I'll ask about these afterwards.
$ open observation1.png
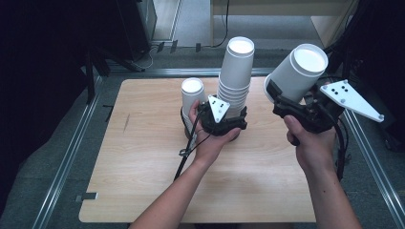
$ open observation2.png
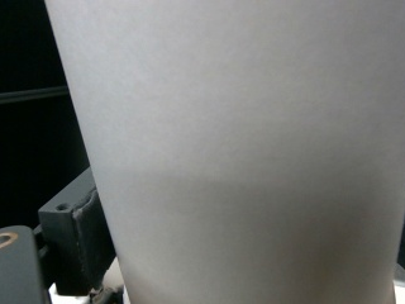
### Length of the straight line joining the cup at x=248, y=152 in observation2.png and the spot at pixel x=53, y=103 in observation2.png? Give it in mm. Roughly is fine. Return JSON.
{"answer_mm": 1444}

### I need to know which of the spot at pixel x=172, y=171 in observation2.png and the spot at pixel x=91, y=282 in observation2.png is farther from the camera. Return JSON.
{"answer": "spot at pixel x=91, y=282 in observation2.png"}

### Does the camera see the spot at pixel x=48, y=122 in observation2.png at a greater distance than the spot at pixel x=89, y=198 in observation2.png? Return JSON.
{"answer": true}

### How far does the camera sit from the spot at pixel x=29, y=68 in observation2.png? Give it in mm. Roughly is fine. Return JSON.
{"answer_mm": 1214}

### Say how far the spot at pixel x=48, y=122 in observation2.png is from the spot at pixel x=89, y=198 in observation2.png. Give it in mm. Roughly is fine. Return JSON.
{"answer_mm": 1388}

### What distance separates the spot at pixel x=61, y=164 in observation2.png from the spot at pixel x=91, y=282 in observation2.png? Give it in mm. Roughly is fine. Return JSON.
{"answer_mm": 1421}

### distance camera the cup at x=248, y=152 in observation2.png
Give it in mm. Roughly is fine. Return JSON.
{"answer_mm": 43}

